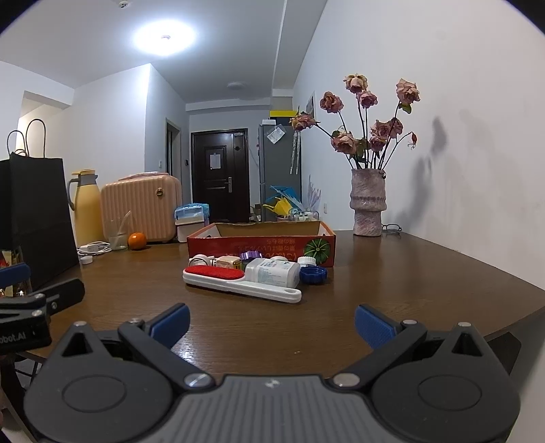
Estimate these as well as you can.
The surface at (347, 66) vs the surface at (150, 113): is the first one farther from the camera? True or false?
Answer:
False
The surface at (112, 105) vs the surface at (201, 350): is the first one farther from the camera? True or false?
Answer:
True
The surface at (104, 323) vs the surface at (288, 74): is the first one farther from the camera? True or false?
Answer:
False
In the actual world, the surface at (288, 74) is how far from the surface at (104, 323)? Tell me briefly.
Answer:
3.73 m or so.
